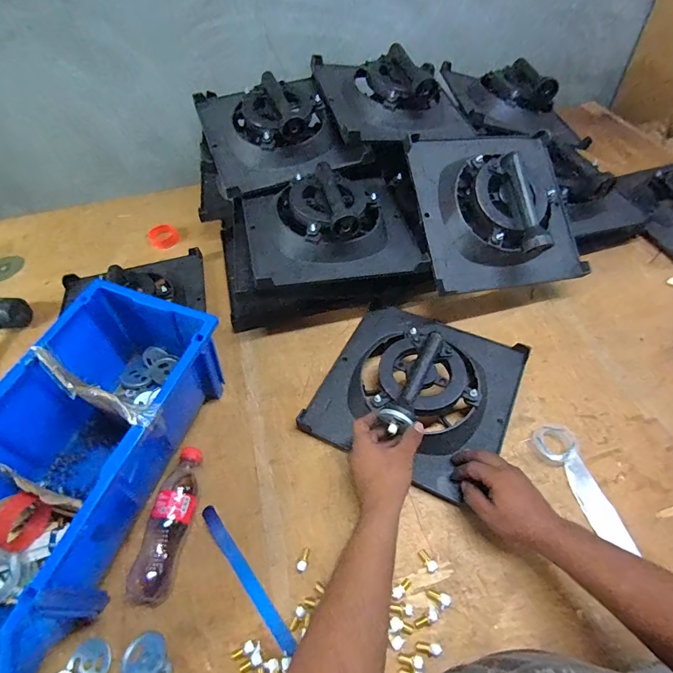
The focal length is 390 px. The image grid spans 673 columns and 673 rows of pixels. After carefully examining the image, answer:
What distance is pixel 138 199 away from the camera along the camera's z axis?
3.558 feet

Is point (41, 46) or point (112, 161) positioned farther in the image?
point (112, 161)

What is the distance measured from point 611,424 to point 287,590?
54.4cm

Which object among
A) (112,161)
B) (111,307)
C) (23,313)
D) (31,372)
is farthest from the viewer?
(112,161)

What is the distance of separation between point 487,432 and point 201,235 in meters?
0.749

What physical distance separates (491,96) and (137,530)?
1.081 metres

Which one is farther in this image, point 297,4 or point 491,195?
point 297,4

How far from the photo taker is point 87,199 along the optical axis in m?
1.077

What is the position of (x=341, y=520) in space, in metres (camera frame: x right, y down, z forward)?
(0.007, 0.262, 0.562)

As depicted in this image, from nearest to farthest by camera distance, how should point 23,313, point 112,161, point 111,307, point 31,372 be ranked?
point 31,372
point 111,307
point 23,313
point 112,161

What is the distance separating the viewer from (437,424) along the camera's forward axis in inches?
25.27

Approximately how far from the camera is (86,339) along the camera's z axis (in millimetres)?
604

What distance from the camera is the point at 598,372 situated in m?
0.688

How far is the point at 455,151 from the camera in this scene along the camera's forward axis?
0.751m

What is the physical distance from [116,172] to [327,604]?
3.632 ft

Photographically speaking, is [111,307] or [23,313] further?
[23,313]

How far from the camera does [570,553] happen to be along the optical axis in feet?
1.398

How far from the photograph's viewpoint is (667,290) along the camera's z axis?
0.783m

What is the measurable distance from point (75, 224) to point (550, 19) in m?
1.374

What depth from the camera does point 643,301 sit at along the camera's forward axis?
0.775 metres

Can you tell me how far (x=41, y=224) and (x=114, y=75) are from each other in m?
0.423

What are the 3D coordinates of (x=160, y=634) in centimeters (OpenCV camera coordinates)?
(-21.6, 36.6, 48.5)

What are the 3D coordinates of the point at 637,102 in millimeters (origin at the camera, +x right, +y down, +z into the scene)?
(910, -709, 1195)
